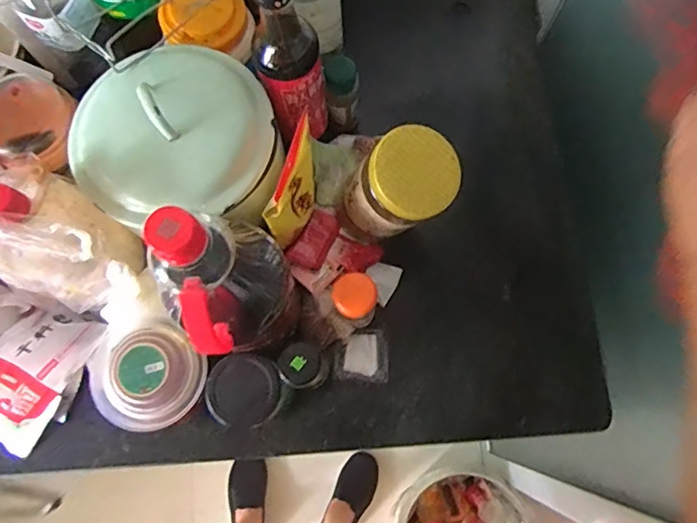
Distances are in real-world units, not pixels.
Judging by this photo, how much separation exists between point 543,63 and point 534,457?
863 mm

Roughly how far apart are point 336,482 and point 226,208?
98.9 cm

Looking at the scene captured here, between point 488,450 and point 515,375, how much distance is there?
2.478 feet

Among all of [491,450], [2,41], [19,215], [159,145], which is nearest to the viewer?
[19,215]

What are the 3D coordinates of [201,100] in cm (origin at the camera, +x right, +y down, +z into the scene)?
(-13.2, -14.5, 47.1)

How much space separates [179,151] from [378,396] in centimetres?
31.8

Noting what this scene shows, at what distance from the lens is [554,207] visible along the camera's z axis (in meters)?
0.597

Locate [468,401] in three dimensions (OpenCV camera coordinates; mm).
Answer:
(129, 150, 562)

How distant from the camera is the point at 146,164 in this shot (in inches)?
17.99

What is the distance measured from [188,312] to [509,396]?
363 mm

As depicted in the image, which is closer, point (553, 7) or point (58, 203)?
point (58, 203)

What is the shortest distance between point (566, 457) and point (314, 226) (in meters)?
0.857

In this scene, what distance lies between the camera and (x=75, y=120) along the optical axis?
1.612 feet

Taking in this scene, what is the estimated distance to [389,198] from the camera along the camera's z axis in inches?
18.51

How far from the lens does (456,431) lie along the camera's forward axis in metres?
0.552

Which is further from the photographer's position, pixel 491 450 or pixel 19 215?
pixel 491 450

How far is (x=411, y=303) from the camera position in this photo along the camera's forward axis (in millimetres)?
593

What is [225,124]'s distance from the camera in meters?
0.469

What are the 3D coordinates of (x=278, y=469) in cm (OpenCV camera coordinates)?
(-17.4, 51.5, 129.7)

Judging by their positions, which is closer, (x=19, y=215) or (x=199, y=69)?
(x=19, y=215)

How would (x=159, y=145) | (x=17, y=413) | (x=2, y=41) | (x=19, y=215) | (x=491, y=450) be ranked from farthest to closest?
1. (x=491, y=450)
2. (x=2, y=41)
3. (x=17, y=413)
4. (x=159, y=145)
5. (x=19, y=215)

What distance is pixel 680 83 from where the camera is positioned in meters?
0.400

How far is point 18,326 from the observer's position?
1.906 feet
